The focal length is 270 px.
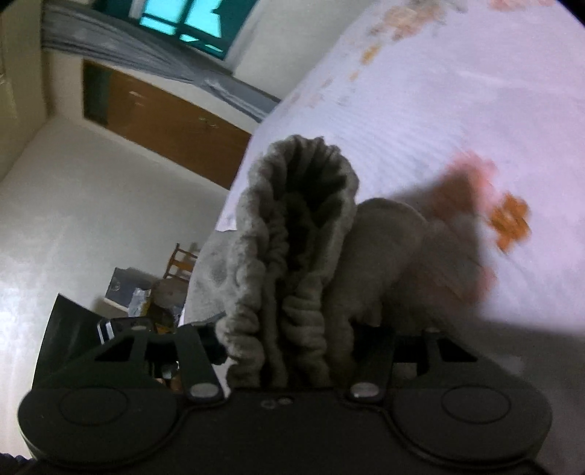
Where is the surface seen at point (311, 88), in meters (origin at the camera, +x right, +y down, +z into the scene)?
(0.076, -0.554, 0.816)

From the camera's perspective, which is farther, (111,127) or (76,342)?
(111,127)

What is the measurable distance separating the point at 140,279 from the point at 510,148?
8.520 feet

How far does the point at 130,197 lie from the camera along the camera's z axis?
2370 mm

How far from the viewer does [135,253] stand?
2.284 metres

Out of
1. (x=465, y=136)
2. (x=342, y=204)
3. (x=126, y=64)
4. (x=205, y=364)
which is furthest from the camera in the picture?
(x=126, y=64)

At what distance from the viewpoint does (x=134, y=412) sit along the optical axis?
4.3 cm

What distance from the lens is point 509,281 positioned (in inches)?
4.48

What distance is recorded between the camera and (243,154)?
7.728 ft

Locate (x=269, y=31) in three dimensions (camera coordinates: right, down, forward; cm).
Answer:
(-12.9, -140.3, 133.4)

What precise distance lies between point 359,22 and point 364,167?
879 mm

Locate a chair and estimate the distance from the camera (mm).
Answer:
[181, 263], 2364 mm

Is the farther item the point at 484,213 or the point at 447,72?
the point at 447,72

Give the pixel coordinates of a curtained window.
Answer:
[190,22]

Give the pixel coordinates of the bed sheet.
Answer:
(456, 109)

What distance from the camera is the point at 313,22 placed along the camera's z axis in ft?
3.976

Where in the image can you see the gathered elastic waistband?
(300, 227)

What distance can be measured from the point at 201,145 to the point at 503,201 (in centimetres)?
259.6

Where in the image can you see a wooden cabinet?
(164, 121)

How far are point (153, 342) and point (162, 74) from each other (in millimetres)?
2162

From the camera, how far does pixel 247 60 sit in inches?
61.29

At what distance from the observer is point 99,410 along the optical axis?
40mm
